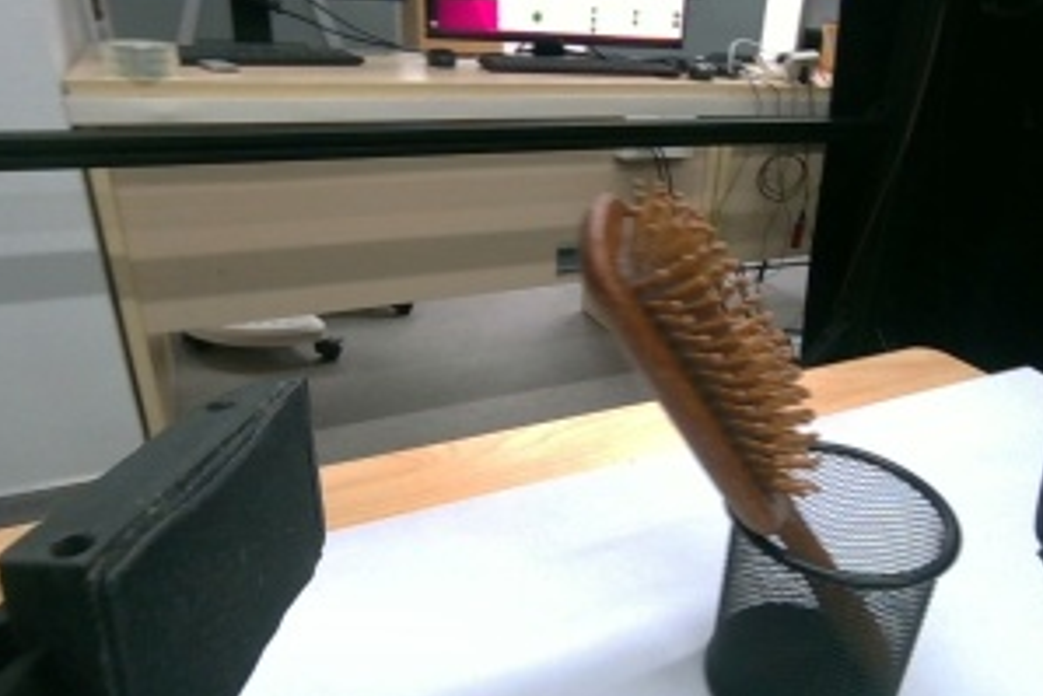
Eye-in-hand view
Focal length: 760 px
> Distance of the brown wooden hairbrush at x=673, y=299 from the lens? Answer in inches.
About 9.1 inches.
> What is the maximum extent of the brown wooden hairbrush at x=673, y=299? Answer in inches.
It comes to about 4.7 inches.
